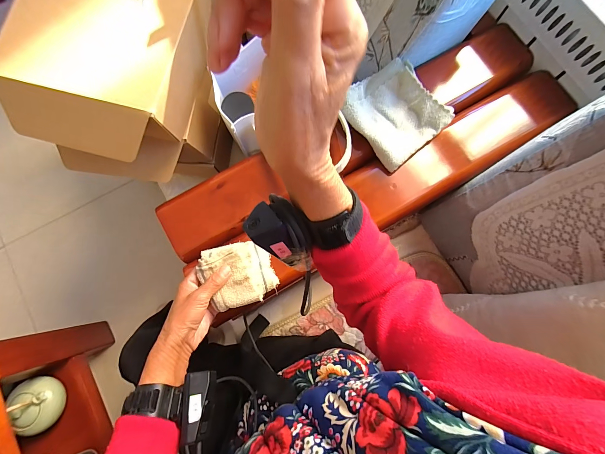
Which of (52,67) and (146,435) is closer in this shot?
(146,435)

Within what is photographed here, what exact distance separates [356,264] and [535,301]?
311 mm

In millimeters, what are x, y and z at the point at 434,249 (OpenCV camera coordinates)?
(288, 50, 619)

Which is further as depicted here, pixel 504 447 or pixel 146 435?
pixel 146 435

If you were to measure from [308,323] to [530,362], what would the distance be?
44.5 cm

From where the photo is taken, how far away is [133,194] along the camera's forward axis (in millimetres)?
1166

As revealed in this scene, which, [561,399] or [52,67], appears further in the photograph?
[52,67]

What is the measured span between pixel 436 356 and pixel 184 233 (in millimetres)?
397

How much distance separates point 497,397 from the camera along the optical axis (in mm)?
154

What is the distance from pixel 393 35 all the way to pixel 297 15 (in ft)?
1.527

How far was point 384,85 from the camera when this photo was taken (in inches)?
18.94

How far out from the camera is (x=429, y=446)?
156 millimetres

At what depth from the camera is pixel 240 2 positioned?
0.127m

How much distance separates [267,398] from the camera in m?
0.397

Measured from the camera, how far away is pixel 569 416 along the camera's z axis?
13.3 cm

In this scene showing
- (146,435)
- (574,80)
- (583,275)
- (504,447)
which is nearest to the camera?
(504,447)

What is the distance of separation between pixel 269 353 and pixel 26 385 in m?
0.699

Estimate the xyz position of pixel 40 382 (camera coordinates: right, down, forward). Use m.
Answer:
(-0.673, 0.401, 0.726)

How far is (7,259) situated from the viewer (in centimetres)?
100.6

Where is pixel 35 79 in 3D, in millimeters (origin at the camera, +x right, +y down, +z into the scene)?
(-382, -212, 405)

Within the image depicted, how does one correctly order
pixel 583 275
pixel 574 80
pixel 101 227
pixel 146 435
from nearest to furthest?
pixel 146 435, pixel 583 275, pixel 574 80, pixel 101 227

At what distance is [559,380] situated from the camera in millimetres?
169

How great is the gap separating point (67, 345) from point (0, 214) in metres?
0.680
